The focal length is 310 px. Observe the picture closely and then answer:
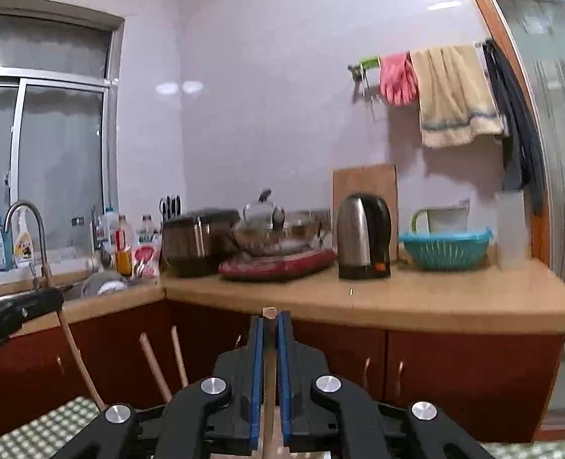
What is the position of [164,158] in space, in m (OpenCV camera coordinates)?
(-0.675, -0.418, 1.652)

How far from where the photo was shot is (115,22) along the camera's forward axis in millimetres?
1379

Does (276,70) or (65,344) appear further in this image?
(276,70)

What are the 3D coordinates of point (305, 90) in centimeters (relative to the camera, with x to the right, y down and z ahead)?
(10.7, -61.1, 126.0)

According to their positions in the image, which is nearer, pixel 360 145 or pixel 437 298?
pixel 437 298

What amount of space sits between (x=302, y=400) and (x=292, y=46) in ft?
4.96

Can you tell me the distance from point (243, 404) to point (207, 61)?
1.91 metres

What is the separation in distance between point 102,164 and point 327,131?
3.918 feet

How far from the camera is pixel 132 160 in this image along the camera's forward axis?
1.49 metres

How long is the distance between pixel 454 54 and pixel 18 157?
1.93m

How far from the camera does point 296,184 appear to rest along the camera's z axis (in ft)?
4.33

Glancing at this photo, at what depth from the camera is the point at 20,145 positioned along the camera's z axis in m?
1.11

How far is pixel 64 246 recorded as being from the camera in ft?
4.23

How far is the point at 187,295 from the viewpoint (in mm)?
891

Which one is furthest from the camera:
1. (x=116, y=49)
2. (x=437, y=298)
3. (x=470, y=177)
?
(x=116, y=49)

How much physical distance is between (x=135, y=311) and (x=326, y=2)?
1.51 m

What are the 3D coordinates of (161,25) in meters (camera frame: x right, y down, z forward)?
(-0.782, -1.382, 1.617)

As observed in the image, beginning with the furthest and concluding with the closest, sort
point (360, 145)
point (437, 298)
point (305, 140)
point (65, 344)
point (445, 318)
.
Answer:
point (305, 140) > point (360, 145) > point (65, 344) > point (437, 298) > point (445, 318)

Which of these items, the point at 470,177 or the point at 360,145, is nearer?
the point at 470,177

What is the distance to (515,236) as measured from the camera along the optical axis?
25.60 inches

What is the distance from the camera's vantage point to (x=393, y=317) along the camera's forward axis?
20.94 inches

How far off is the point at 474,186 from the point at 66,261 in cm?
170.6

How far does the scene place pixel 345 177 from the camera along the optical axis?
1162mm
